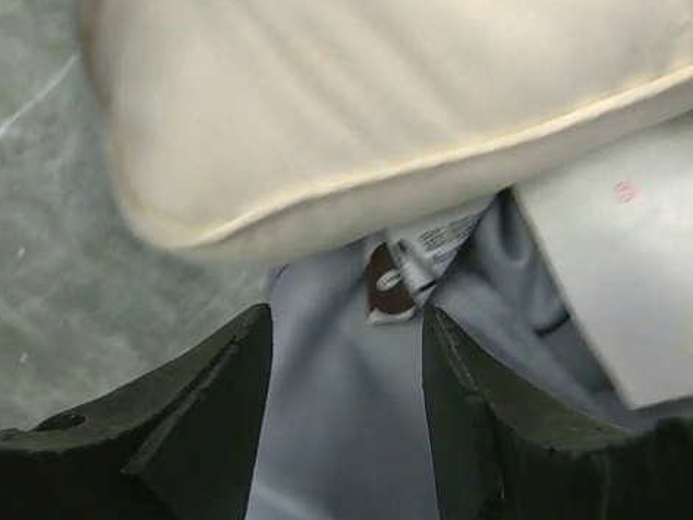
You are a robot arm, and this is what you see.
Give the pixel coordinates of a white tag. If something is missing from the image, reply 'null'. <661, 252>
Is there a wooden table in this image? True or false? False
